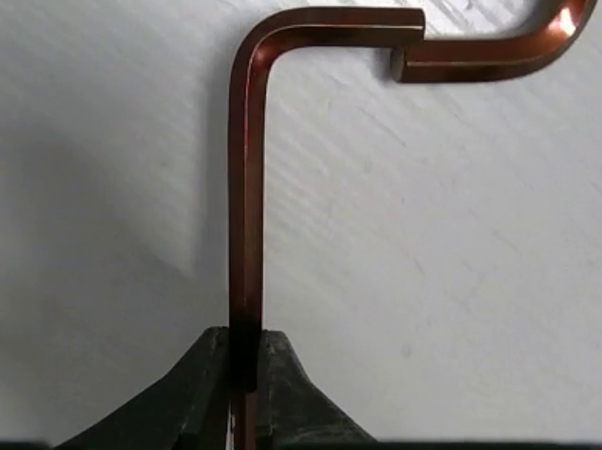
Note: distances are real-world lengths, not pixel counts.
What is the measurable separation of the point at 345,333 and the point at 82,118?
9.1 cm

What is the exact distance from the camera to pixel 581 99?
0.161 m

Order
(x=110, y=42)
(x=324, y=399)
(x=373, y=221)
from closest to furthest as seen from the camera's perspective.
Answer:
(x=324, y=399)
(x=110, y=42)
(x=373, y=221)

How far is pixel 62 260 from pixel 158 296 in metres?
0.026

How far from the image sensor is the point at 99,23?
0.447ft

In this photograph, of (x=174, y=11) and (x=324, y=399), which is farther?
(x=174, y=11)

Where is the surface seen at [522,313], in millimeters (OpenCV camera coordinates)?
(65, 26, 180)

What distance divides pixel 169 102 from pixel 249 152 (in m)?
0.023

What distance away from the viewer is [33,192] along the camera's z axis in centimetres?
14.6

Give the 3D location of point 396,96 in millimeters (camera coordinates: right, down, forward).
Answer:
(23, -31, 153)

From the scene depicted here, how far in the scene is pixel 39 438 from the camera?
0.170 meters

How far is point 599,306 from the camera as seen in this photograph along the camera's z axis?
0.184m

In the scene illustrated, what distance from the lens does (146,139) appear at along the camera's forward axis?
0.481ft

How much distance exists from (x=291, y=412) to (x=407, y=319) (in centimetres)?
9.1

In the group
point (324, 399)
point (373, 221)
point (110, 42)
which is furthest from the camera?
point (373, 221)

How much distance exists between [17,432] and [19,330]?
3.4 centimetres

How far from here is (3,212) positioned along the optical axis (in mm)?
147

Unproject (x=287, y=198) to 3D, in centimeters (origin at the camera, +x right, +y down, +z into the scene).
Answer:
(-0.4, -0.7, 15.7)

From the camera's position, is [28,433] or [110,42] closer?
[110,42]

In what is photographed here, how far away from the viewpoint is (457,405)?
7.42 inches

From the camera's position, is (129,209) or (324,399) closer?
(324,399)

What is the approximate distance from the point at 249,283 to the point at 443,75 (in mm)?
67

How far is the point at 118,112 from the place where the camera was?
143 mm
